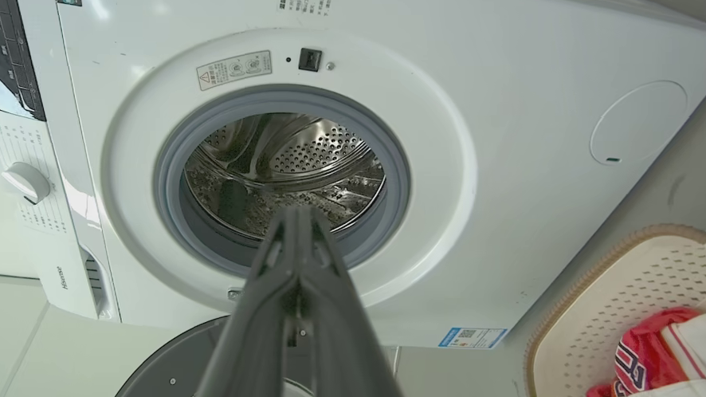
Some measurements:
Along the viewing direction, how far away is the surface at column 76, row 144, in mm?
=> 407
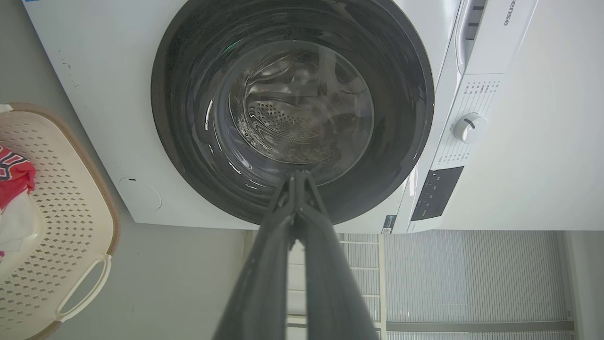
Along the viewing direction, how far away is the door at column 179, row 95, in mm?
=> 404
